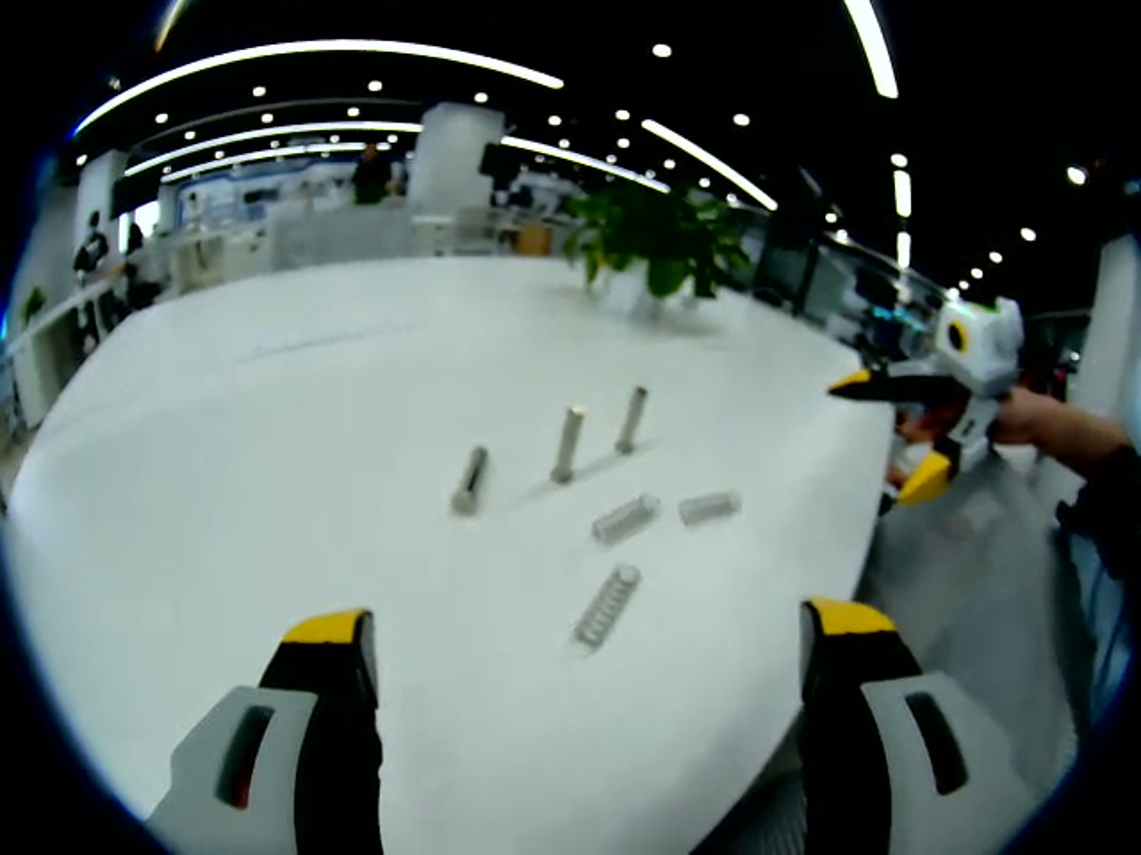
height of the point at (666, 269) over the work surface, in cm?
11.8

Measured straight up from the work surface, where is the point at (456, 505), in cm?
0.0

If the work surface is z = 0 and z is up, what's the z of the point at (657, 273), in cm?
10.5

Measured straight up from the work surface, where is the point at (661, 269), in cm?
11.6

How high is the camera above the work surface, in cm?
17.7

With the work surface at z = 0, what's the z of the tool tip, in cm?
6.8

